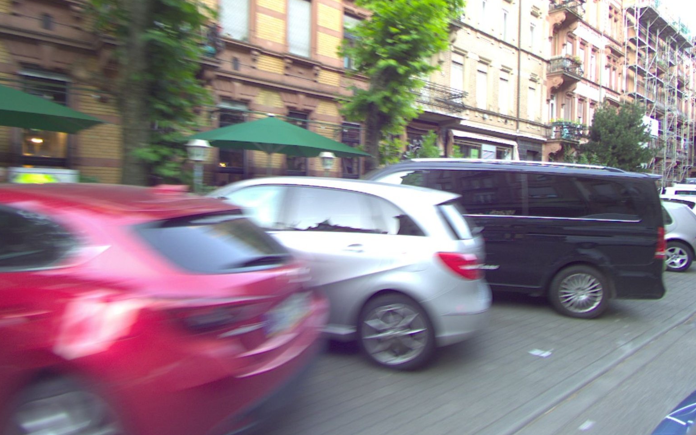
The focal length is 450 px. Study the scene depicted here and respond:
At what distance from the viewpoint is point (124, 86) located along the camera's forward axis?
7.81 metres

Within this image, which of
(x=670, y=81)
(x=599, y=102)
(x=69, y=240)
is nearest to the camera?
(x=69, y=240)

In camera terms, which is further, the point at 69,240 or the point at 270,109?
the point at 270,109

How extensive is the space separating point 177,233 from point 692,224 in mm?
10812

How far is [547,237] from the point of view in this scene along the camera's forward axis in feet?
19.2

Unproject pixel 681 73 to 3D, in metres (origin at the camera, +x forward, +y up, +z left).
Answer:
(44.19, 13.38, -31.98)

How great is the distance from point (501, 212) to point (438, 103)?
45.9 ft

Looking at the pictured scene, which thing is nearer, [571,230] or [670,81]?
[571,230]

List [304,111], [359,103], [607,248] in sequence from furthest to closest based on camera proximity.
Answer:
[304,111], [359,103], [607,248]

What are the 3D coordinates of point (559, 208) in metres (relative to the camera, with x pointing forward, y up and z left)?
(5.75, 0.11, -2.64)

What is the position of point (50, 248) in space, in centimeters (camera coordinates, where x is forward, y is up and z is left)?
(215, -15, 148)

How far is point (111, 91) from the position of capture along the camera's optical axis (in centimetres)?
764

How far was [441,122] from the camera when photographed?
1909 centimetres

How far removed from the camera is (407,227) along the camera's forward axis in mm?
3924

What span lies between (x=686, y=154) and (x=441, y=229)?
49.4 meters

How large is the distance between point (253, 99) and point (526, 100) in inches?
668

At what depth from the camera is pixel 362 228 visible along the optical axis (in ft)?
12.8

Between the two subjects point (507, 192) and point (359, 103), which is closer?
point (507, 192)

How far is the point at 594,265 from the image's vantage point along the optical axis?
5.74 meters

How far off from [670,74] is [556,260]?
44.1m

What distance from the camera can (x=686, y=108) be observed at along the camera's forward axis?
4257 cm

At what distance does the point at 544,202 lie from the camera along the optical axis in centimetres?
578

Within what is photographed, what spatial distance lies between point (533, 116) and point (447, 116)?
30.7 feet
